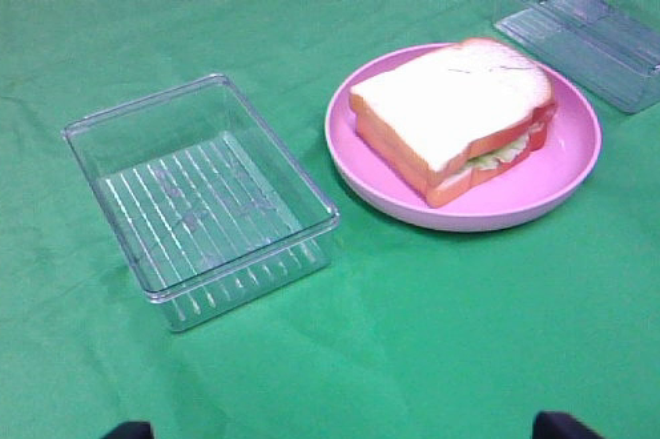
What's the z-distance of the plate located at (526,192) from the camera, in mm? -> 497 mm or so.
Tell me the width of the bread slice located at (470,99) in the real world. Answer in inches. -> roughly 5.6 in
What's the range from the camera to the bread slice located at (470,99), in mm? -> Somewhere near 499 mm.
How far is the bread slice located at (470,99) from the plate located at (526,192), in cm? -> I get 8.2 cm.
